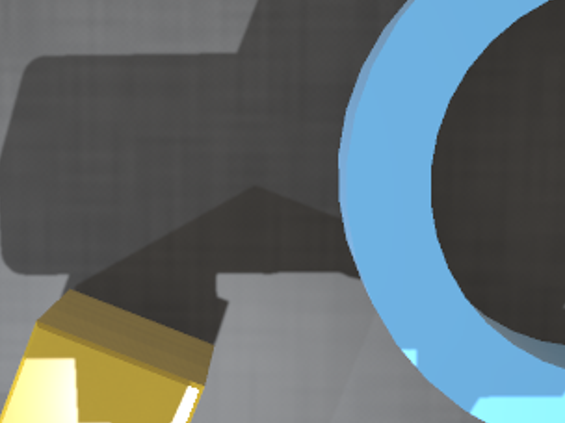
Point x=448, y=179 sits twenty-one centimetres from the camera.
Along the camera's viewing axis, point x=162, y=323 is twenty-one centimetres out.
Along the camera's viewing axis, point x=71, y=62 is twenty-one centimetres out.
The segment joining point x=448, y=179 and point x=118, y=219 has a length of seven centimetres.
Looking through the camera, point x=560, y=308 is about twenty-one centimetres away.
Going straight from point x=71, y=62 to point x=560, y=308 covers twelve centimetres.
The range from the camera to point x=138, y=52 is twenty-one centimetres.
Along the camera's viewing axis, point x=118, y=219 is twenty-one centimetres out.
